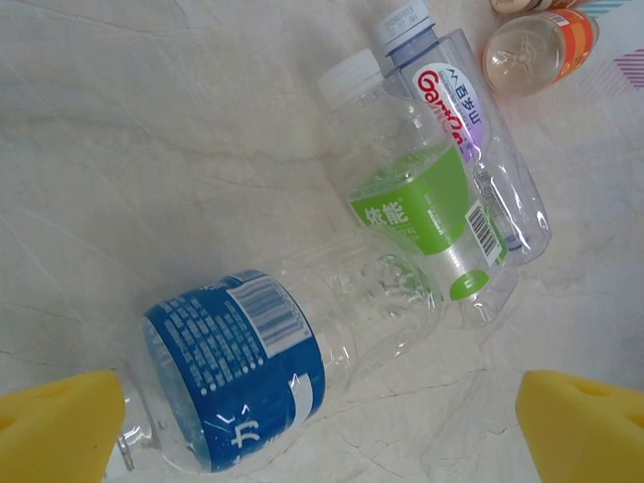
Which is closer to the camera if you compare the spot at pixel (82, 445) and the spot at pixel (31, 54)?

the spot at pixel (82, 445)

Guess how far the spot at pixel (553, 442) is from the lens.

0.081 m

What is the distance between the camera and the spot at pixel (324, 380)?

0.143 m

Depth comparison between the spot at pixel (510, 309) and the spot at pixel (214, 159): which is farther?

the spot at pixel (510, 309)

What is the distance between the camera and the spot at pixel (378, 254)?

0.246 m

